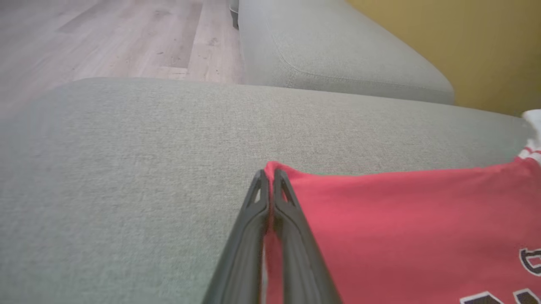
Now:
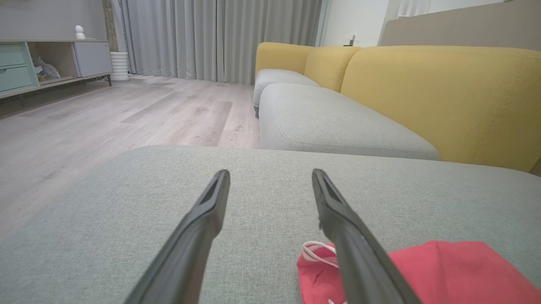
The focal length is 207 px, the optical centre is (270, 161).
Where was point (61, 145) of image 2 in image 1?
out of view
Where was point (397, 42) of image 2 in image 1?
out of view
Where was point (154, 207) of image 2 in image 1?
[99, 221]
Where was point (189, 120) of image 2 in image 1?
[147, 28]
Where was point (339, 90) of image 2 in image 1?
out of view
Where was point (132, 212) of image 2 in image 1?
[61, 233]
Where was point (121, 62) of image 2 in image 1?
out of view
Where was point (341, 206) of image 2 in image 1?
on the gripper
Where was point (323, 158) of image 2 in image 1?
[348, 105]
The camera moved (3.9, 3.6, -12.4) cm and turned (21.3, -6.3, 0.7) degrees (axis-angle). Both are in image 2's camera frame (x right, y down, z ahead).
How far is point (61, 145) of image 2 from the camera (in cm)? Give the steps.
Match in image 1: out of view, so can't triangulate
Estimated depth ≈ 108.2 cm
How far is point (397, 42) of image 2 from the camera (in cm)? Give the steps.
Match in image 1: out of view, so can't triangulate
Estimated depth ≈ 141.1 cm
